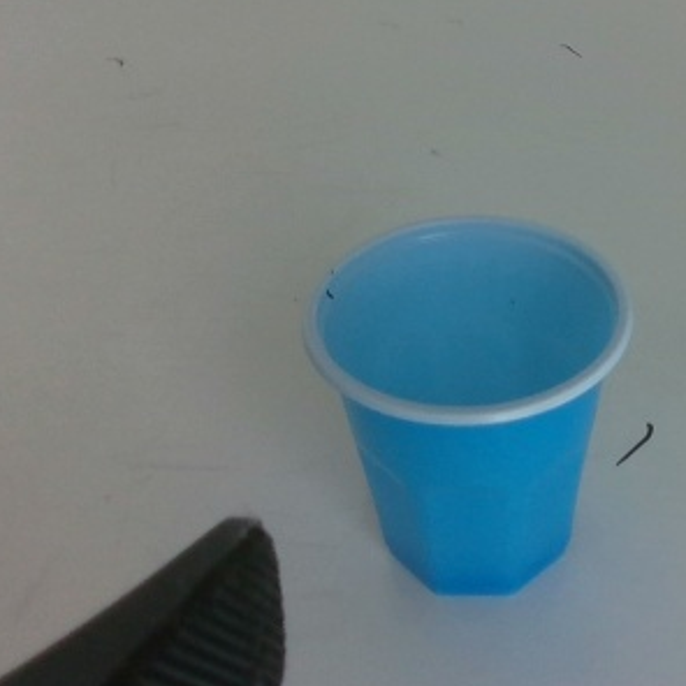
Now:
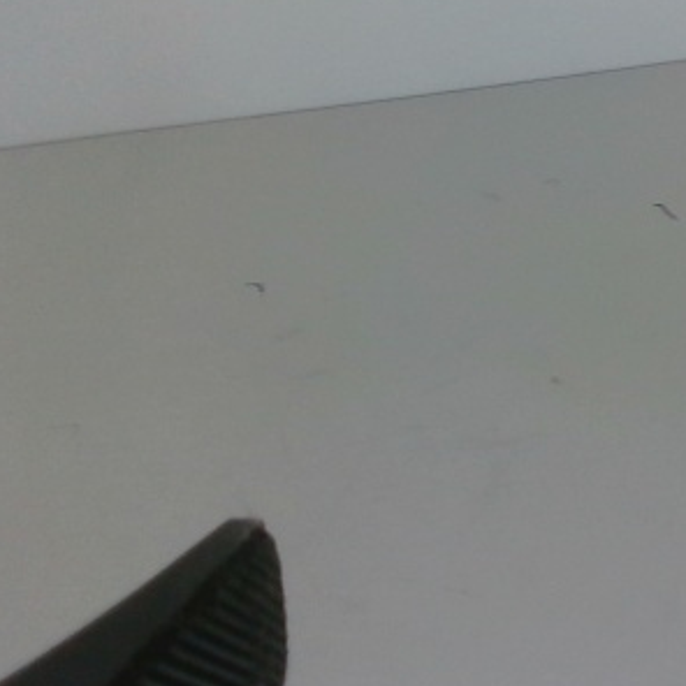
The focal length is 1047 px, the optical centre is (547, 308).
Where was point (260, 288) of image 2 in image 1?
[115, 62]
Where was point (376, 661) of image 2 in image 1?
[162, 349]
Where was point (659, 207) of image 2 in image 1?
[560, 46]
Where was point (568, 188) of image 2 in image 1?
[468, 26]
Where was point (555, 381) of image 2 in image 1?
[425, 153]
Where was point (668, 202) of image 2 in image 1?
[570, 43]
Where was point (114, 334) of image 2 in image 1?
out of view
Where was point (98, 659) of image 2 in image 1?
on the gripper
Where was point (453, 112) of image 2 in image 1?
out of view
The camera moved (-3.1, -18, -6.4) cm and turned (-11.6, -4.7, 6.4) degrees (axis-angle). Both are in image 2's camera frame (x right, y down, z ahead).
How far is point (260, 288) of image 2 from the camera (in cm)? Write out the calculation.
Match in image 1: (115, 62)
Lens distortion: small
Without the rotation = (115, 62) rotated by (11.6, 4.7, -6.4) degrees = (151, -115)
Shift in y = -115 - 288 = -403 px
Pixels from centre = -115 - 308 = -423 px
Depth = (focal length * move down - pixels from centre * move ahead) / shift = (1047 * (-18) - (-423) * (-6.4)) / (-403) = (-18846 - 2707.2) / (-403) = -21553.2 / (-403) = 53.5 cm
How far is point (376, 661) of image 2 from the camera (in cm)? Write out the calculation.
Match in image 1: (162, 349)
Lens distortion: small
Without the rotation = (162, 349) rotated by (11.6, 4.7, -6.4) degrees = (249, 175)
Shift in y = 175 - 661 = -486 px
Pixels from centre = 175 - 308 = -133 px
Depth = (focal length * move down - pixels from centre * move ahead) / shift = (1047 * (-18) - (-133) * (-6.4)) / (-486) = (-18846 - 851.2) / (-486) = -19697.2 / (-486) = 40.5 cm
